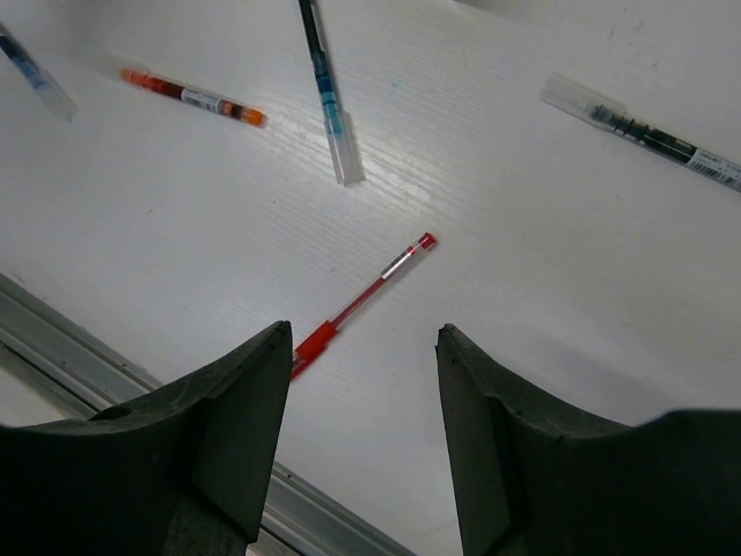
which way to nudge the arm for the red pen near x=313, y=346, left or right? left
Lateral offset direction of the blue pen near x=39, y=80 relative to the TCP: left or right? left
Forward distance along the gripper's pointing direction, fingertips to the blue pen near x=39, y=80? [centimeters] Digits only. 25.1
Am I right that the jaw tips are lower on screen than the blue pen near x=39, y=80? yes
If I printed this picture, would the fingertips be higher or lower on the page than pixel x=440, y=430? higher
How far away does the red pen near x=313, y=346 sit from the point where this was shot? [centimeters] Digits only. 29.0
